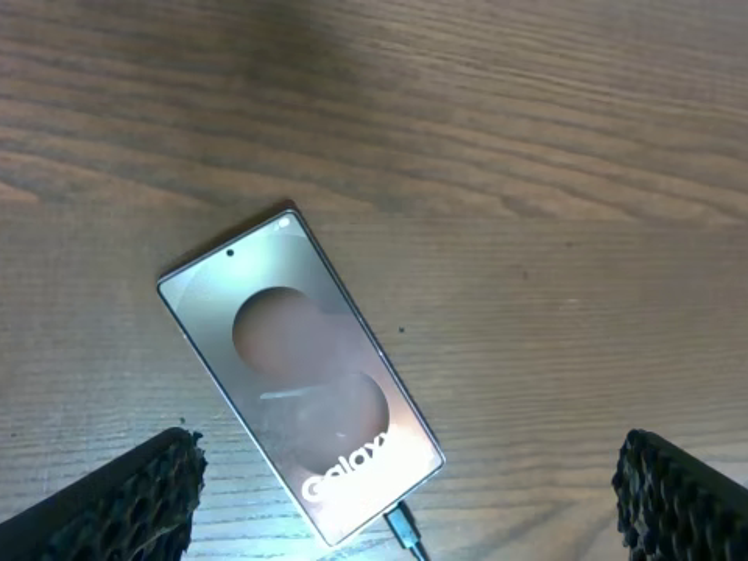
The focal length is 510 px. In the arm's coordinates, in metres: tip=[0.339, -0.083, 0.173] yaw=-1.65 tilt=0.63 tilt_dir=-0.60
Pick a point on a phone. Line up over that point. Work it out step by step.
Phone: pixel (259, 303)
Spot straight below the gripper: (293, 372)
Offset right in the image ≈ -0.018 m
Offset up in the image ≈ 0.035 m
Image right, in the arm's axes = (cos(yaw), sin(yaw)) = (cos(-1.65), sin(-1.65)) = (-0.079, -0.997)
Image up, in the arm's axes = (-sin(yaw), cos(yaw)) = (0.997, -0.079)
Move = offset right * image right + offset up * image up = -0.018 * (-0.079, -0.997) + 0.035 * (0.997, -0.079) = (0.036, 0.015) m
New position = tip + move = (0.339, -0.083) + (0.036, 0.015) = (0.375, -0.068) m
Length of the move = sqrt(0.036^2 + 0.015^2) = 0.039 m
Lined up before moving (within 0.02 m)? 0.039 >= 0.02, so no
